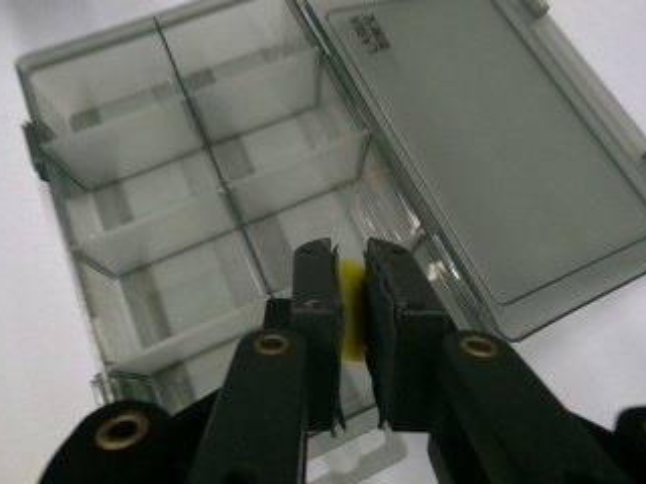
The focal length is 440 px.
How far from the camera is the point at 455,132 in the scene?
0.22m

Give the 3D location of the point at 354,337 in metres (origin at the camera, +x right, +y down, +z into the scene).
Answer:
(0.006, 0.019, 0.088)

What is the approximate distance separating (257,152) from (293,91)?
35mm

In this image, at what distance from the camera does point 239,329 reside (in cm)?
18.1

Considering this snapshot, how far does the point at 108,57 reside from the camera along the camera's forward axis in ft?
0.67

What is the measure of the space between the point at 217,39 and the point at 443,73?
4.68 inches

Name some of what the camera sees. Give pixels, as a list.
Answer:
- box (180,202)

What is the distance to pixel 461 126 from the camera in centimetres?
22.2

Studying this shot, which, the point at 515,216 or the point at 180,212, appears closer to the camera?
the point at 180,212

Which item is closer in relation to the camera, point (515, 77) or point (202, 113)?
point (202, 113)

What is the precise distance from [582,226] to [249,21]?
0.626ft

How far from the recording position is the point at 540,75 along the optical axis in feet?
0.79

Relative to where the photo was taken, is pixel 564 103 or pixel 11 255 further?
pixel 564 103

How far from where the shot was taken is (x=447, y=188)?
207mm

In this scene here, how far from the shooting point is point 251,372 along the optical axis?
60 mm

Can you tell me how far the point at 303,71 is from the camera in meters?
0.20

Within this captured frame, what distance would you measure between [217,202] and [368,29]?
13.0 centimetres

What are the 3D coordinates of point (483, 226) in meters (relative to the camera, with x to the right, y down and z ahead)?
(0.073, -0.007, 0.204)
